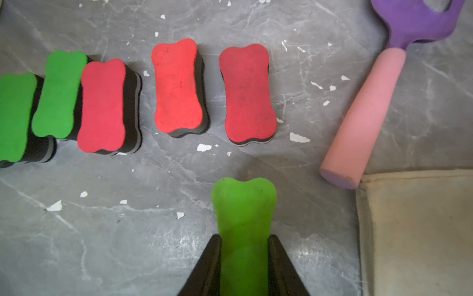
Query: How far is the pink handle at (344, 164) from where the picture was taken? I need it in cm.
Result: 11.3 cm
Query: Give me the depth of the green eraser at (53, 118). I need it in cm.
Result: 13.5 cm
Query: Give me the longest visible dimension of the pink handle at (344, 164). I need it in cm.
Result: 10.5 cm
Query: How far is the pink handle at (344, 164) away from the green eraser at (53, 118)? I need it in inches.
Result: 8.9 in
